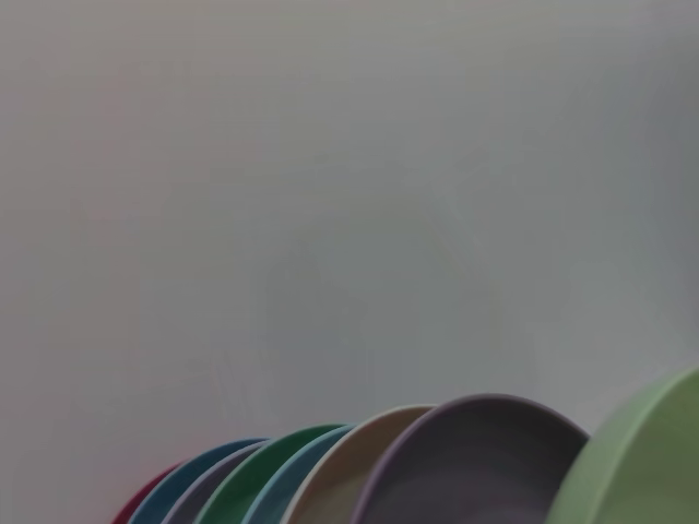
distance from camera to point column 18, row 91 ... 439 mm.
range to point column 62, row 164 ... 449 mm.
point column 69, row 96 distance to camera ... 457 mm.
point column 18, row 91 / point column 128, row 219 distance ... 107 mm.
